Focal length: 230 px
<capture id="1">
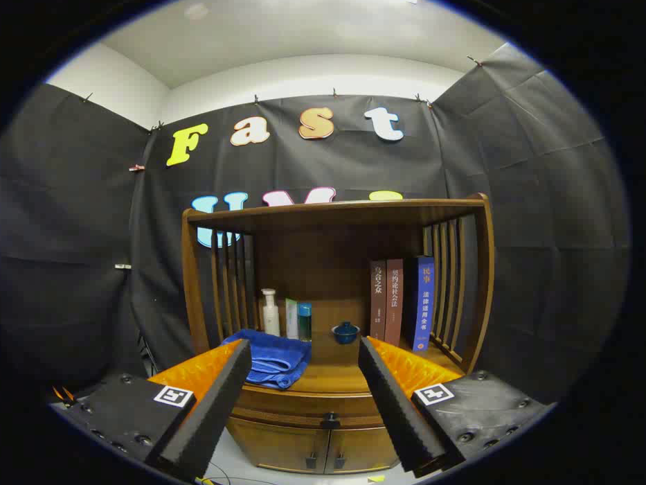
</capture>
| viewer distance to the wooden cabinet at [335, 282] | 691 mm. |
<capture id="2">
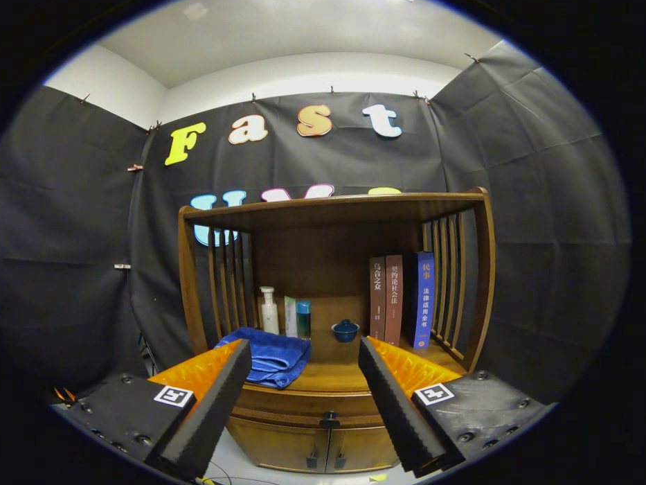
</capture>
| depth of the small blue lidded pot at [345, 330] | 547 mm. |
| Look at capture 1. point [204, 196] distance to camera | 1132 mm. |
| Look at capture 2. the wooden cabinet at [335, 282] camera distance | 684 mm. |
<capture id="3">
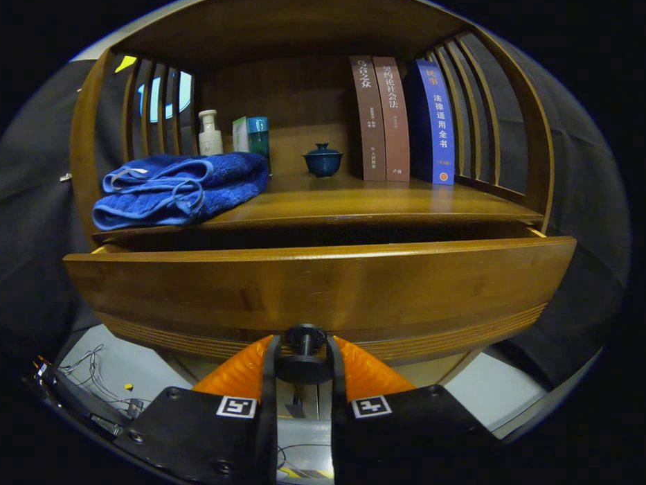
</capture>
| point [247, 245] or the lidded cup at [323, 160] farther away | The lidded cup at [323, 160]. |
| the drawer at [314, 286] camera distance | 127 mm. |
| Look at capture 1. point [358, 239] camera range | 694 mm. |
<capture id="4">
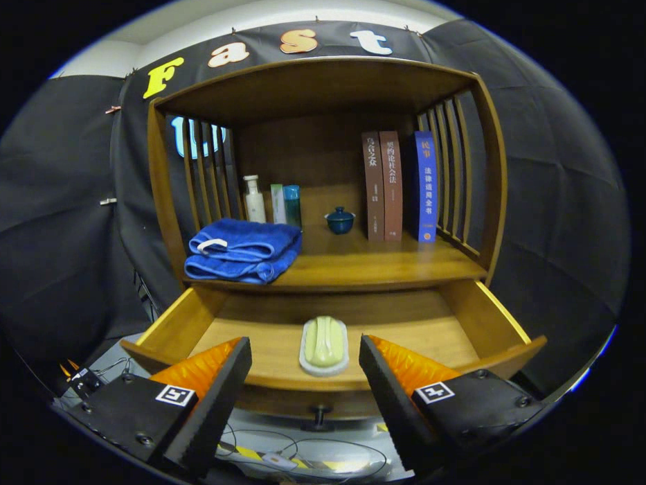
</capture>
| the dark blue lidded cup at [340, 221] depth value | 522 mm. |
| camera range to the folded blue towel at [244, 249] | 356 mm. |
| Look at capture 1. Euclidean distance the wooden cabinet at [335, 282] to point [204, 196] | 945 mm. |
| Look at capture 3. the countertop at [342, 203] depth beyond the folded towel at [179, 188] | 48 mm. |
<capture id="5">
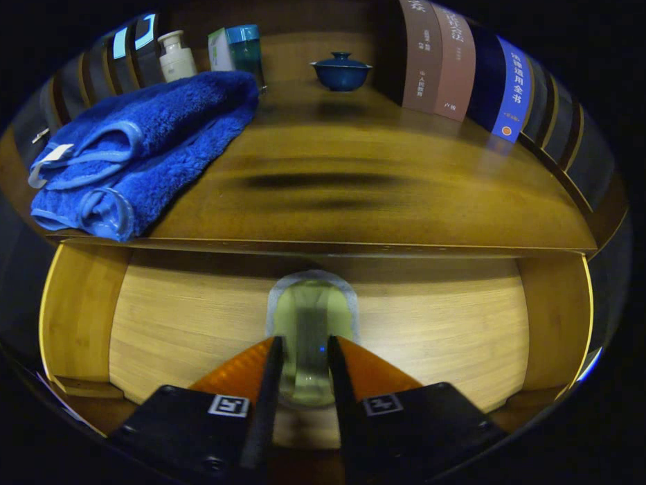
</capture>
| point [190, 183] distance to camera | 111 mm. |
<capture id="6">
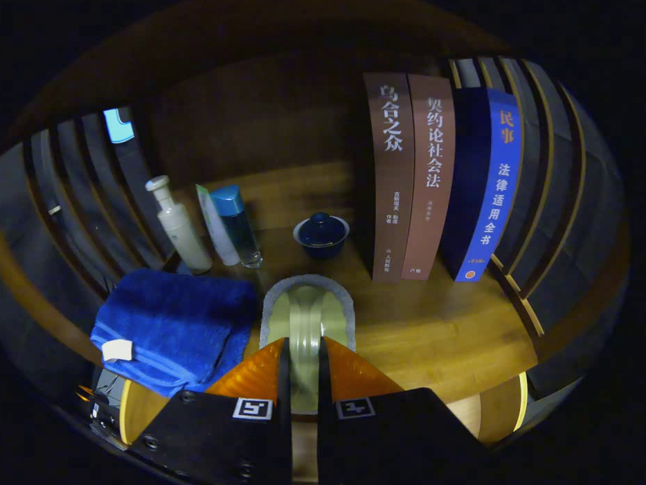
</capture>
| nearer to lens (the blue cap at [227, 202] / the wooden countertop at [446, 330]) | The wooden countertop. |
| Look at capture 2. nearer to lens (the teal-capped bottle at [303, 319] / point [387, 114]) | The teal-capped bottle at [303, 319]. |
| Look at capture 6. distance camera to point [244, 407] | 54 mm. |
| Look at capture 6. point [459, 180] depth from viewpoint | 220 mm. |
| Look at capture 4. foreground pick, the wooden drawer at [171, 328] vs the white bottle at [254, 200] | The wooden drawer. |
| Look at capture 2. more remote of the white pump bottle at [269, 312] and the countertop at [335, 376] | The white pump bottle. |
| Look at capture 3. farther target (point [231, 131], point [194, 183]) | Point [231, 131]. |
